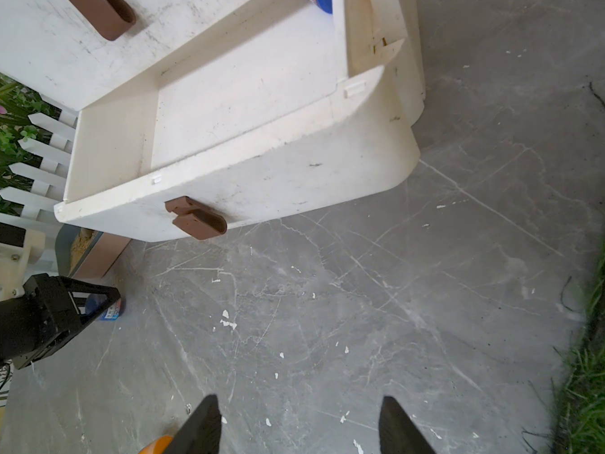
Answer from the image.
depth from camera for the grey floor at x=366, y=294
roughly 25.3 centimetres
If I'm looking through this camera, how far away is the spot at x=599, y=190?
roughly 20.4 centimetres
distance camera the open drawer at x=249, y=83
roughly 25.8 centimetres
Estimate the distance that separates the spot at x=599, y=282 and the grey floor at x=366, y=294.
roughly 14.3 centimetres
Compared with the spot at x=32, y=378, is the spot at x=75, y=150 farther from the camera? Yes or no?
no
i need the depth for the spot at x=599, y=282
roughly 18.8 centimetres
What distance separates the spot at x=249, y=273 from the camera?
roughly 31.1 centimetres
